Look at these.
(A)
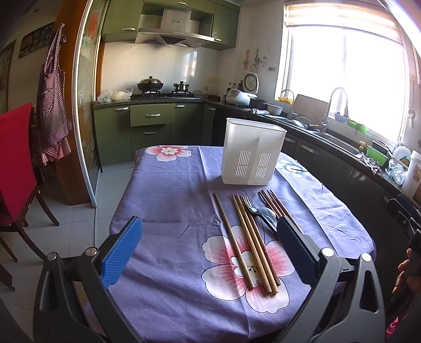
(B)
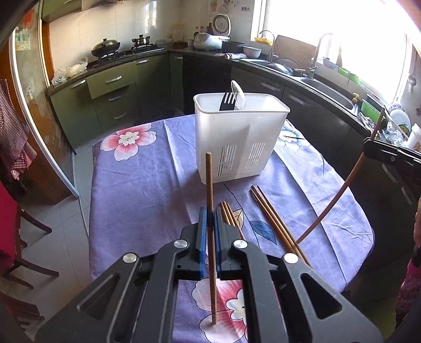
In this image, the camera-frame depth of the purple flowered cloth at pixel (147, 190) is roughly 11.7 in.
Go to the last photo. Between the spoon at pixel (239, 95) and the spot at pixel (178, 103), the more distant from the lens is the spot at pixel (178, 103).
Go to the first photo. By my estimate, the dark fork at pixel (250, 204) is 13.8 in from the camera.
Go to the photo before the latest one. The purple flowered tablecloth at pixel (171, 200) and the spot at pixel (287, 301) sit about 11.5 in from each other.
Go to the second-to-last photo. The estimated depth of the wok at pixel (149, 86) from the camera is 61.9 in.
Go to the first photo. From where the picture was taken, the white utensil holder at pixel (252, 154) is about 14.7 in away.
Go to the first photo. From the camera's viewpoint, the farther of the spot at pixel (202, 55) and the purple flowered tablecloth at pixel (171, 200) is the spot at pixel (202, 55).
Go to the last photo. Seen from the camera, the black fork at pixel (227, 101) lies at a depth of 9.7 in.
